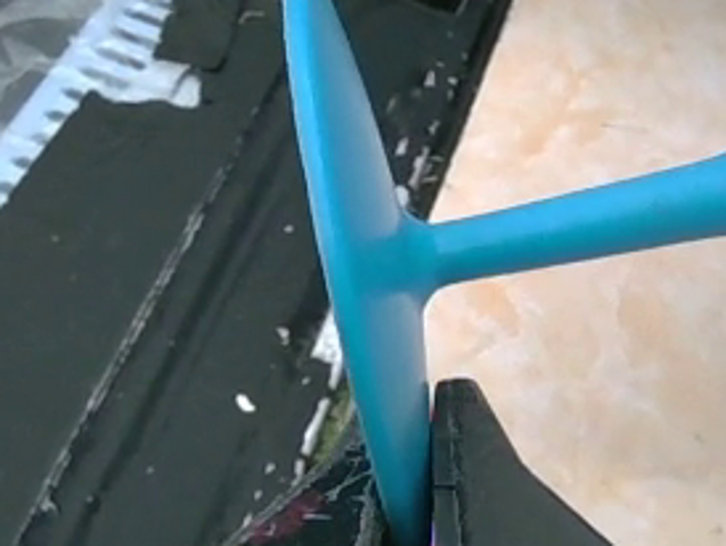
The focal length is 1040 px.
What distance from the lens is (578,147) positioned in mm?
391

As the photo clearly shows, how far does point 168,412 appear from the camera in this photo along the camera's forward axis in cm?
29.8

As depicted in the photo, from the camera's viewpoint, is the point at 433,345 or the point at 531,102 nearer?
the point at 433,345

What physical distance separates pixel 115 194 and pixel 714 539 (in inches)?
8.42

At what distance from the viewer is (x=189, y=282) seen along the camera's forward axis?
32.2cm

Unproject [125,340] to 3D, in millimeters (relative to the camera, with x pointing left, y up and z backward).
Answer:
(68, -19, -306)

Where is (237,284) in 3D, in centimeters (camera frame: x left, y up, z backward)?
(3.8, -0.4, -32.6)

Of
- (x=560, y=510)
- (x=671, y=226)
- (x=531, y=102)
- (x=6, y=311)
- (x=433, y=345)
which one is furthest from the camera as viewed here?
(x=531, y=102)

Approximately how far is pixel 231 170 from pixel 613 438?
15.1cm

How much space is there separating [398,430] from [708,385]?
10.47 inches

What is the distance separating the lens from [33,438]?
0.285m

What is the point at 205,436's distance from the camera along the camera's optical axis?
29.7 cm

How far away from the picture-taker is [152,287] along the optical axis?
1.040 feet

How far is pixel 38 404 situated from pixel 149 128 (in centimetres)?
10.3

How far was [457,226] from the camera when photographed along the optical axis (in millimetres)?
125

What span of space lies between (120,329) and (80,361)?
0.015m

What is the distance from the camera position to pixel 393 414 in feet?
0.334

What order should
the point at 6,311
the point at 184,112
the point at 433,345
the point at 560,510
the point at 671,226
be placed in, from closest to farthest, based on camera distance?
the point at 560,510 → the point at 671,226 → the point at 6,311 → the point at 433,345 → the point at 184,112

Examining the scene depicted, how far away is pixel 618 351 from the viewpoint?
34.3cm

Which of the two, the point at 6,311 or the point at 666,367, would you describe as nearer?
the point at 6,311

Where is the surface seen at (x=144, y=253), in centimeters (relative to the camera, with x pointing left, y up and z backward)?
(6.6, 0.6, -32.3)

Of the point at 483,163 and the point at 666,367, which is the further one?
the point at 483,163

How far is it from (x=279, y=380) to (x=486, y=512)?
0.723 feet
